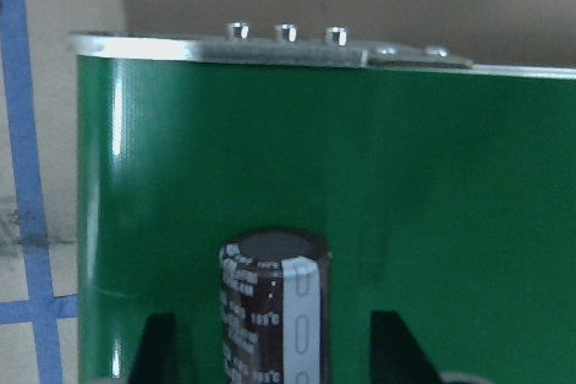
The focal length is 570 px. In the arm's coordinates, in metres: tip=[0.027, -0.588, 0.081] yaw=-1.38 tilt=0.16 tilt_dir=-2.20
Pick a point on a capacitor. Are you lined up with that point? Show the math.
Capacitor: pixel (274, 269)
Where the gripper would land: (270, 343)
Error right in the image ≈ 0.001 m
Error up in the image ≈ 0.024 m
Image right, in the arm's axes = (cos(yaw), sin(yaw)) = (cos(-1.38), sin(-1.38)) = (0.190, -0.982)
Image up, in the arm's axes = (-sin(yaw), cos(yaw)) = (0.982, 0.190)
Move = error right * image right + error up * image up = 0.001 * (0.190, -0.982) + 0.024 * (0.982, 0.190) = (0.024, 0.004) m
Target = tip + move = (0.027, -0.588) + (0.024, 0.004) = (0.051, -0.584) m
Length of the move = sqrt(0.024^2 + 0.004^2) = 0.024 m
Lined up (within 0.02 m)? 0.024 >= 0.02, so no
